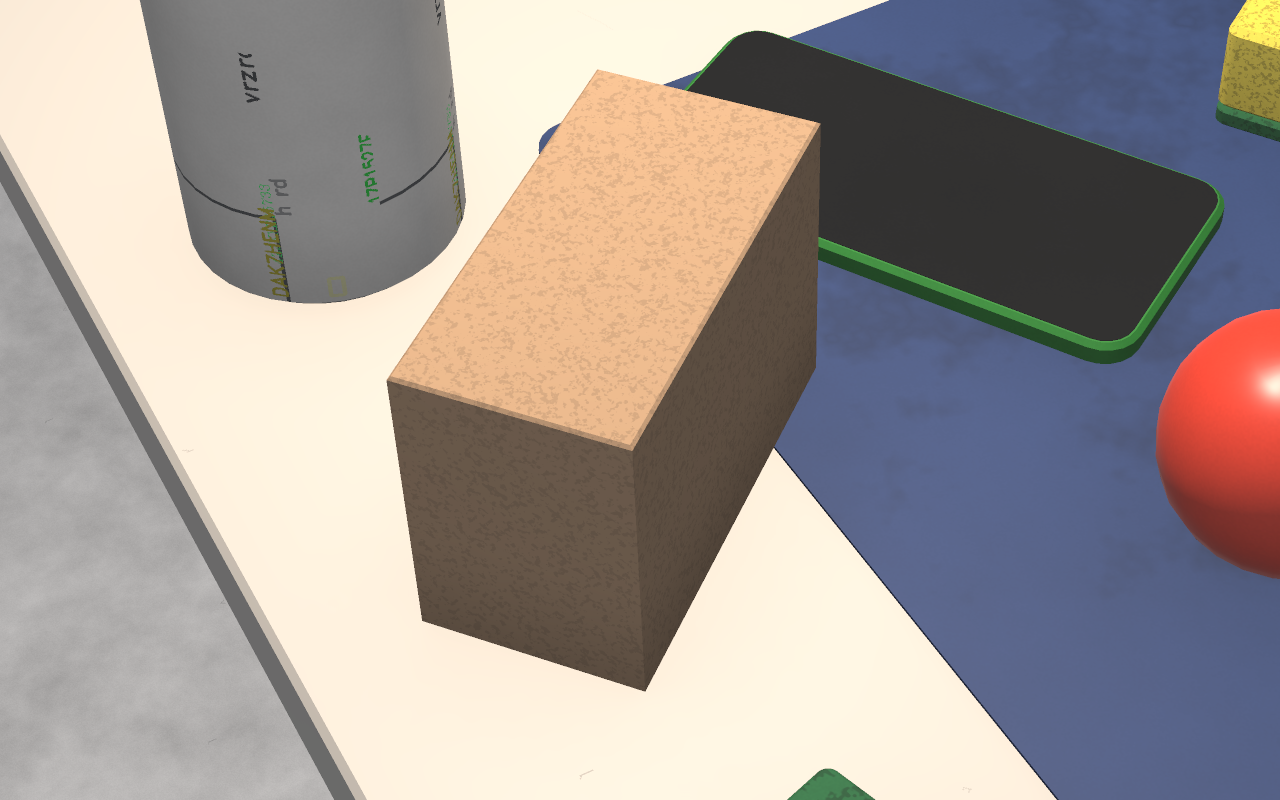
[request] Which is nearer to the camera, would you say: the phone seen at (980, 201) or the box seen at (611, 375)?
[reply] Going with the box.
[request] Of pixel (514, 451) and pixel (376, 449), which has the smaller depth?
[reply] Should be pixel (514, 451).
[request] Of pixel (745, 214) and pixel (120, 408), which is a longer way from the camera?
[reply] That would be pixel (120, 408).
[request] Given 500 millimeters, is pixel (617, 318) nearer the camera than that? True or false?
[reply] false
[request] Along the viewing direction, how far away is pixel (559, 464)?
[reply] Pixel (559, 464) sits about 577 millimeters away.
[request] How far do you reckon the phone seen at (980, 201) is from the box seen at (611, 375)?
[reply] The distance is about 188 millimeters.
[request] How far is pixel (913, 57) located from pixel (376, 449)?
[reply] Estimated: 216 millimeters.
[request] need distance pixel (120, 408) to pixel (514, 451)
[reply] They're about 1337 millimeters apart.
